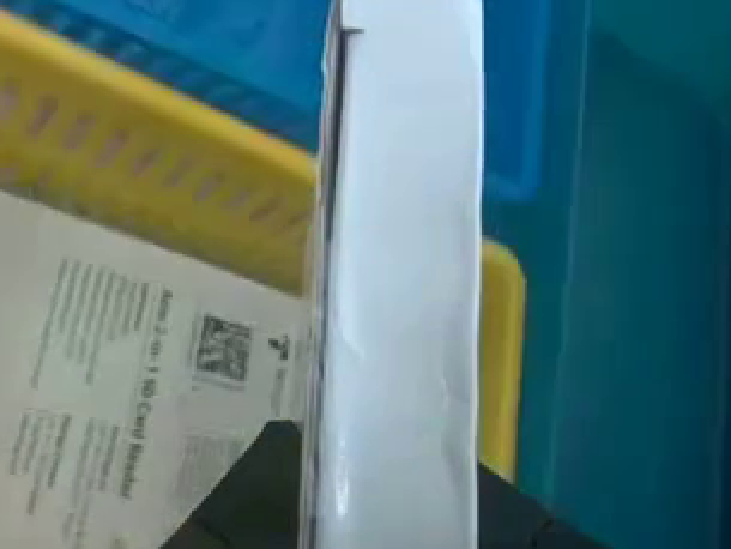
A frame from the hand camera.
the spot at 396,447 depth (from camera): 6.6cm.
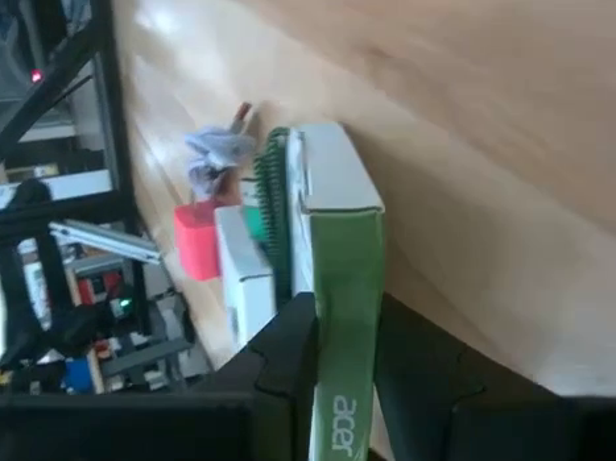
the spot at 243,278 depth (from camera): 18.0cm.
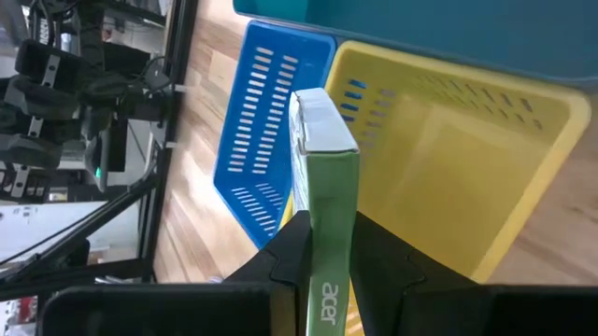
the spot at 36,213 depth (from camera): 352.2cm.
